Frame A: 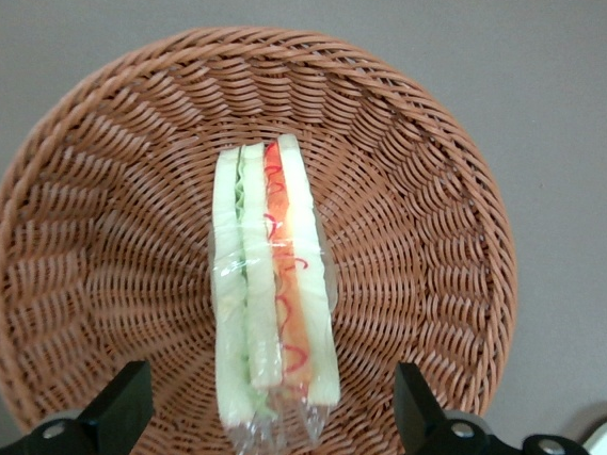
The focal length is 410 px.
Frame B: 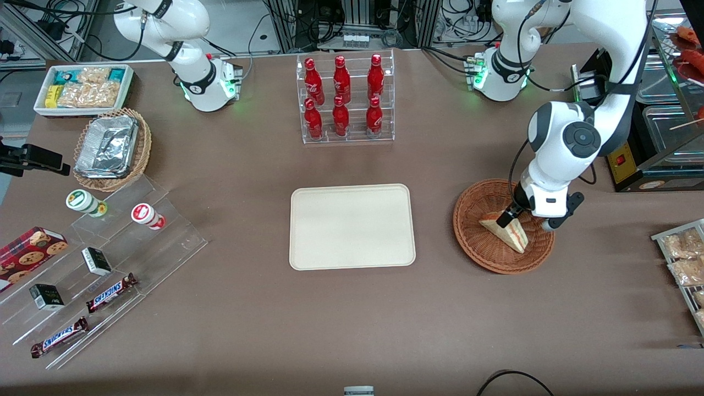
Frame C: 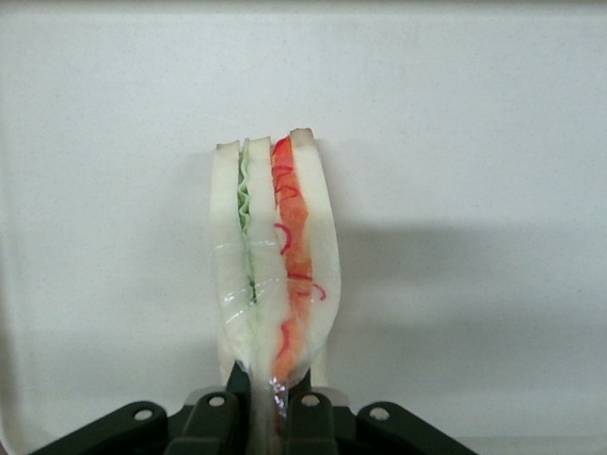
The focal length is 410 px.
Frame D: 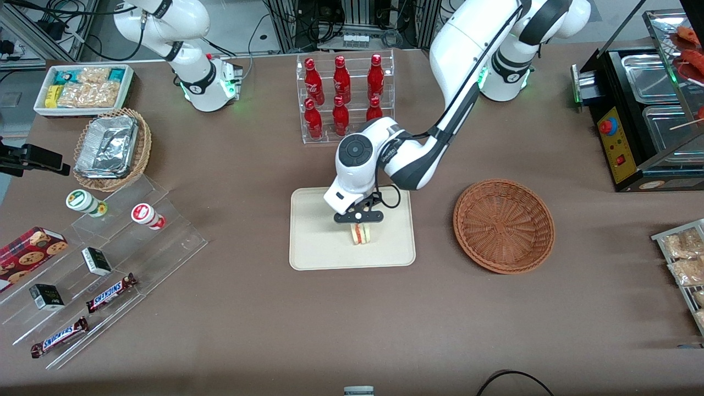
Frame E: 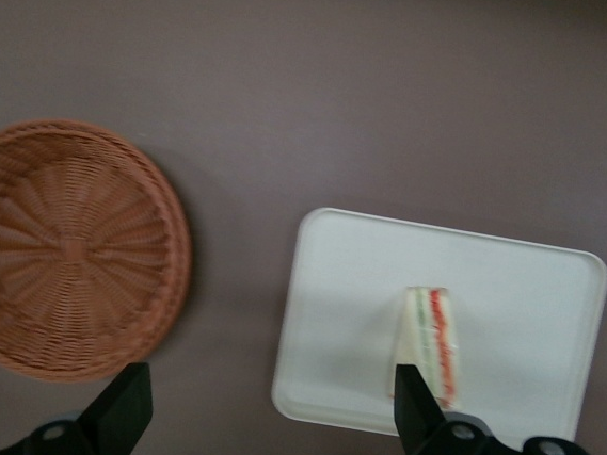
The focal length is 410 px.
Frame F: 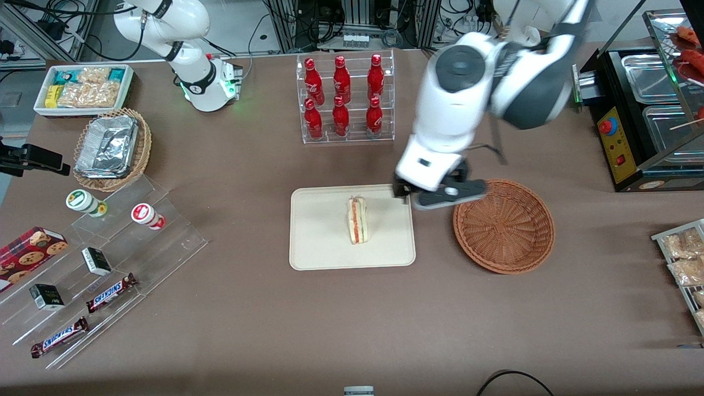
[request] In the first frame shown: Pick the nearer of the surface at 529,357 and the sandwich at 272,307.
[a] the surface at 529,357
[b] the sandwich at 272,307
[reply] b
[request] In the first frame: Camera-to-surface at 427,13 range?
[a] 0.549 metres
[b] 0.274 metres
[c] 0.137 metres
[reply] b
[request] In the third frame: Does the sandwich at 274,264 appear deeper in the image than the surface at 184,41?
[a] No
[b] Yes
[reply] a
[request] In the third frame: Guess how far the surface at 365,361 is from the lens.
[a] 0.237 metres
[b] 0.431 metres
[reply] a
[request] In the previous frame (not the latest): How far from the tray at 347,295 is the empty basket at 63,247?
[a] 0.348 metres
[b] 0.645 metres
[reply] a
